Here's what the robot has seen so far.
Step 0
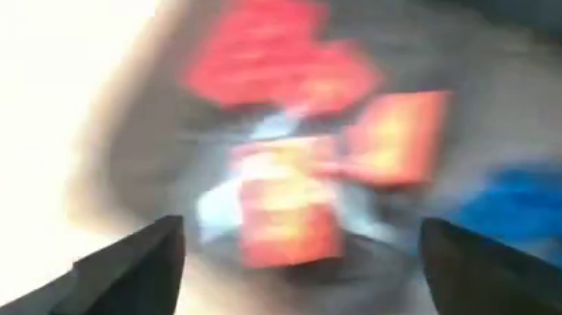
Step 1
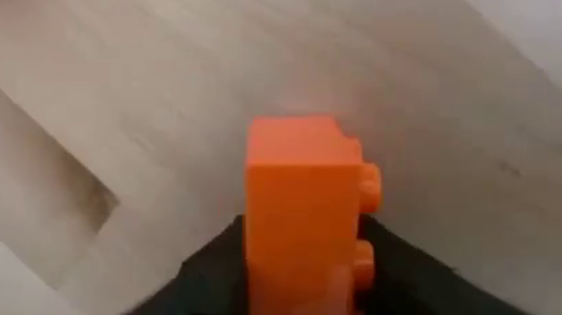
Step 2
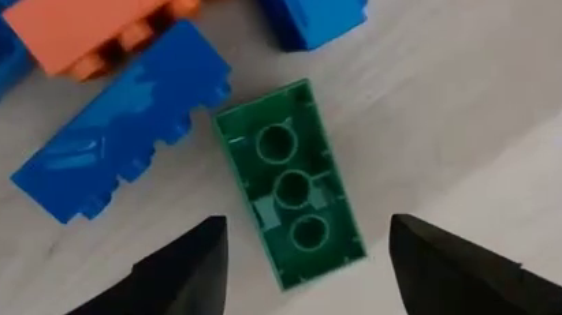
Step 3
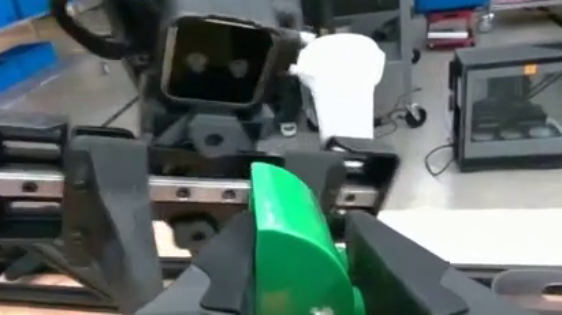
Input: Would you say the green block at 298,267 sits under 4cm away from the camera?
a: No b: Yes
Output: a
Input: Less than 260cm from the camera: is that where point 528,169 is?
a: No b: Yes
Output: b
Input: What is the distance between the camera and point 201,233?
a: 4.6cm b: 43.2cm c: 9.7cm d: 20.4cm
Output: d
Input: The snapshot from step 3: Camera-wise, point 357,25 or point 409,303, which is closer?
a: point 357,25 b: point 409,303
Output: b
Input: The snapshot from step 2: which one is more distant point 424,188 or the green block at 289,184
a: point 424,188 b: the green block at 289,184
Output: a
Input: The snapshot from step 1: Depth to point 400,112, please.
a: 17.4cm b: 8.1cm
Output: b
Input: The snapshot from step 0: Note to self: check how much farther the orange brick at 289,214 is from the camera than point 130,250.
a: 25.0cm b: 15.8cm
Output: b
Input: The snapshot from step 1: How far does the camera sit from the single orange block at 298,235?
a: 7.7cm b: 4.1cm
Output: a
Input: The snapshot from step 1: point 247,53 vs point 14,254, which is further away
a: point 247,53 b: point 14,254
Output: b
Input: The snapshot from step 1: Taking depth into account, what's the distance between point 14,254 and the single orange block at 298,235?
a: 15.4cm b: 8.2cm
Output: b
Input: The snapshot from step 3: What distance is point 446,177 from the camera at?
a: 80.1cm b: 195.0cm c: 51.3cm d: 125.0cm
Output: b
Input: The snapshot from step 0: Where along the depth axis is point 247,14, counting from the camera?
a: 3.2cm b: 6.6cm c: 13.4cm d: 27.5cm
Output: d
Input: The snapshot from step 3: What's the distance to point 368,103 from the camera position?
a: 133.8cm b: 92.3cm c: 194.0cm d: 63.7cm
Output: c
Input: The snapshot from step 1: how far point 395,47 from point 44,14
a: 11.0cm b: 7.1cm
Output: b
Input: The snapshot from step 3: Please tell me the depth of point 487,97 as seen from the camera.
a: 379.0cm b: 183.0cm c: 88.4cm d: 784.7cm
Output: b
